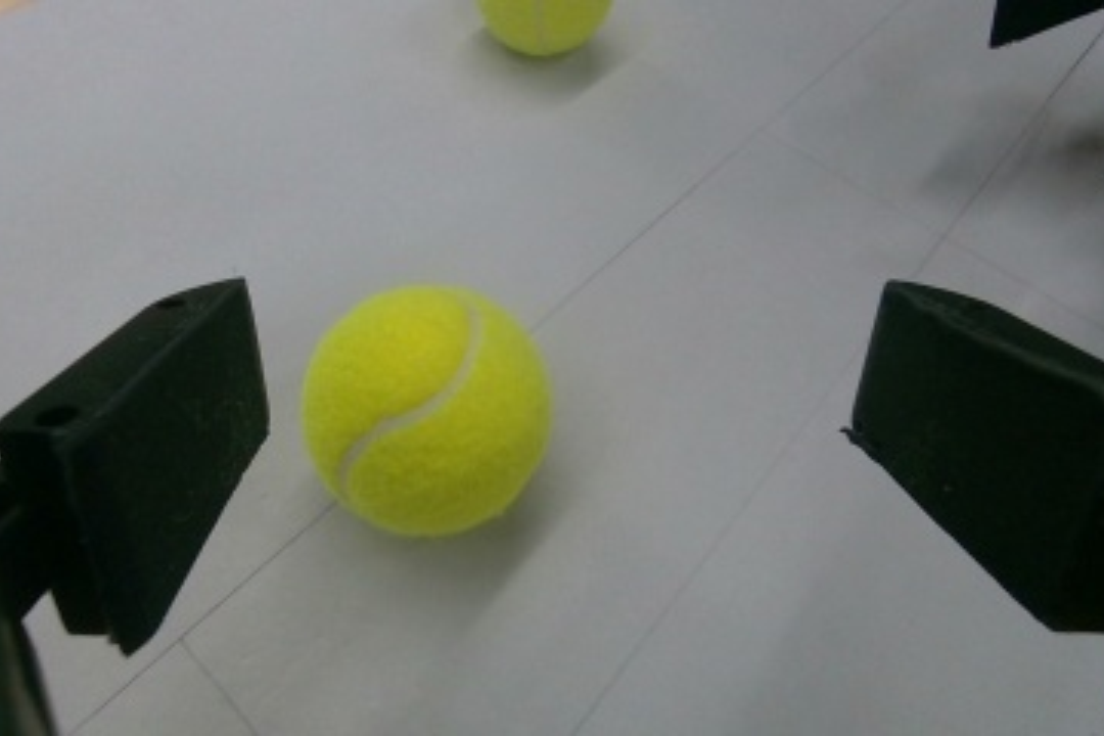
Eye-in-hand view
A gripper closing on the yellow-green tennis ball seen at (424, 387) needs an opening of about 2.4 inches.
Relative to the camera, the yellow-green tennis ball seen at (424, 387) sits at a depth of 6.0 inches.
